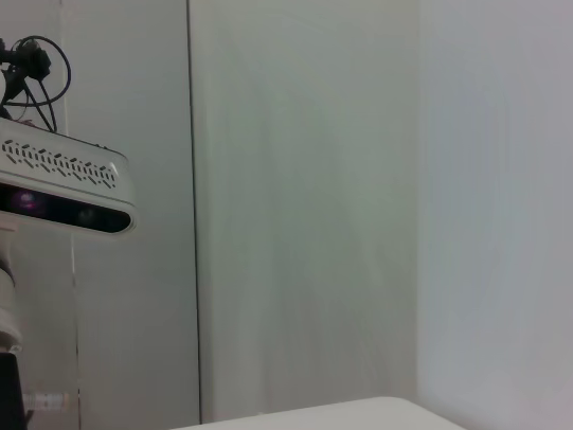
Which is at a greater distance from the camera, the spot at pixel (115, 325) or the spot at pixel (348, 342)?

The spot at pixel (115, 325).

Is the spot at pixel (470, 355) or the spot at pixel (352, 359) the nearer one?

The spot at pixel (470, 355).

Estimate the distance from the camera to the spot at pixel (345, 155).

1118 mm.

distance from camera to the spot at pixel (462, 220)?

661 mm.

How far is the spot at pixel (443, 317) from where the picture was taken?

693 mm.

